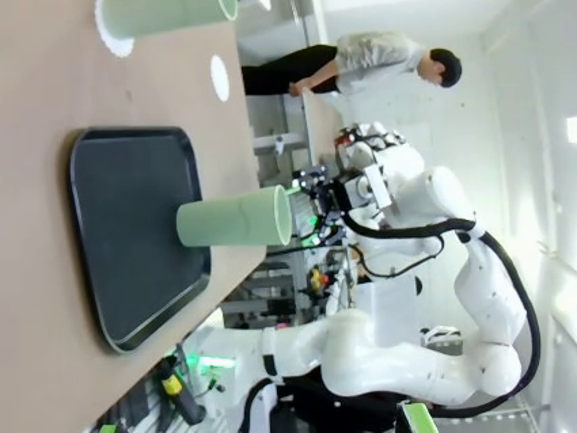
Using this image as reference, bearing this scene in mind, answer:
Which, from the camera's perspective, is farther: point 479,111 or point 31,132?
point 479,111

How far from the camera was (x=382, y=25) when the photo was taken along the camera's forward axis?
13.695ft

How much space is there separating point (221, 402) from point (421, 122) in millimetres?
4665

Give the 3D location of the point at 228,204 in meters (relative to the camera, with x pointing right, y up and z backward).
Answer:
(-0.085, 0.018, -0.704)

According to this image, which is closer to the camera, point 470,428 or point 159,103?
point 159,103

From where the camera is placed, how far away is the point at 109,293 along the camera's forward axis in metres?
0.535

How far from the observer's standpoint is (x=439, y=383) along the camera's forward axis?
3.192 feet

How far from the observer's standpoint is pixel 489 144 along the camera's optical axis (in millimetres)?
5015

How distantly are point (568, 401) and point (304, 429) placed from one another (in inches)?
86.52

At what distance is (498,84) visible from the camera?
4.771 m

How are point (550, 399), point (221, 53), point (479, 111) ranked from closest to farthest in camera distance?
point (221, 53)
point (550, 399)
point (479, 111)

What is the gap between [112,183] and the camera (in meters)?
0.565

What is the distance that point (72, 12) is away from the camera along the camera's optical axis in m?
0.509

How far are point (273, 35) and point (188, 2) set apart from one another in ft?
11.842

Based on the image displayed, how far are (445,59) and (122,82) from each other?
227.7cm

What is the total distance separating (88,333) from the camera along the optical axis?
0.488 metres

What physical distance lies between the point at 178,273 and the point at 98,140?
0.838 feet

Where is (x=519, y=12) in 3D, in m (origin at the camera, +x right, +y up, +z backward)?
(2.103, 1.831, -3.862)

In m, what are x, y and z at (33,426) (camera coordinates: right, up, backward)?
(-0.229, -0.191, -0.377)

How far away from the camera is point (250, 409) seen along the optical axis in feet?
3.787

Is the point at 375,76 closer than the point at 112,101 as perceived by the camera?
No

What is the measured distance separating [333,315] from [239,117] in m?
0.498

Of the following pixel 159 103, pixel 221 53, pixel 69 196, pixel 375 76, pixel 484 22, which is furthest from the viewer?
pixel 484 22
